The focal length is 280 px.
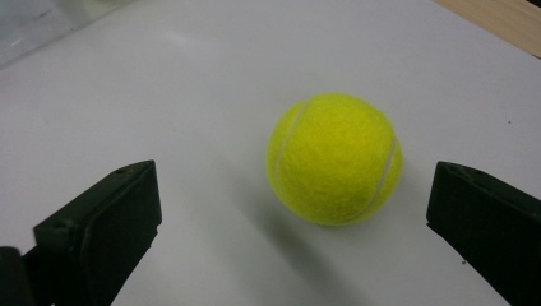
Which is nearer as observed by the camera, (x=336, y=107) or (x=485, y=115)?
(x=336, y=107)

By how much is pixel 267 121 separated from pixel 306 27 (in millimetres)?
95

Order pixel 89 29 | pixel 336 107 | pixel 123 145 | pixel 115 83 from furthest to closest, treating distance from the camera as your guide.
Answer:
pixel 89 29 > pixel 115 83 > pixel 123 145 > pixel 336 107

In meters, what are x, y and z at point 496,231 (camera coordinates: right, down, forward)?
(0.056, 0.019, 0.068)

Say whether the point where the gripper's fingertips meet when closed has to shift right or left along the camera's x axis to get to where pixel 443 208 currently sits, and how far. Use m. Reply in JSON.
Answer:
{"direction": "right", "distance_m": 0.044}

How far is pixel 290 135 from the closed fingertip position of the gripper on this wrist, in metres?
0.018

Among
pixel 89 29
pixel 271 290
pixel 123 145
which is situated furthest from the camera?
pixel 89 29

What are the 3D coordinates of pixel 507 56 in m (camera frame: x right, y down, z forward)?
(0.185, -0.075, 0.215)

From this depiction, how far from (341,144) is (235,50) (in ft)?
0.469

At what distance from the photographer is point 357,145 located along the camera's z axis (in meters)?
0.113

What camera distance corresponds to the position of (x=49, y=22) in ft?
0.762

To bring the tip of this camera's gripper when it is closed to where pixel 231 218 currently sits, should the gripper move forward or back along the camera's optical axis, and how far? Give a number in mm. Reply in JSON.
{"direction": "forward", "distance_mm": 54}

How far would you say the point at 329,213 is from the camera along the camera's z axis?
0.121m

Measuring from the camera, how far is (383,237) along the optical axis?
6.34 inches

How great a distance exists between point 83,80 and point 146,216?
0.597 ft

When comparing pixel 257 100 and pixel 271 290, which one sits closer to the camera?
pixel 271 290

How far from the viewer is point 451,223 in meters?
0.082

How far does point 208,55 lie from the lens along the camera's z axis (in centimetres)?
21.7

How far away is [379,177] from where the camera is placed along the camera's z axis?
4.51 inches

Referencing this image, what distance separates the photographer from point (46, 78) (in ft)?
0.686

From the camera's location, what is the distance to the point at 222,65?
21.3 centimetres

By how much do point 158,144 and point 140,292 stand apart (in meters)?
0.089

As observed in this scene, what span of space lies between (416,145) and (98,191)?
18.3 centimetres

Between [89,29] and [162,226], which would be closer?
[162,226]

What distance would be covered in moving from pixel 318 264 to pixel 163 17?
227mm

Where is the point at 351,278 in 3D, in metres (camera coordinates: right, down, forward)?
(0.045, 0.070, 0.153)

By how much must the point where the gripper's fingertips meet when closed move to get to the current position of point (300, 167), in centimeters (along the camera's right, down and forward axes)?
(0.4, 0.0, 0.6)
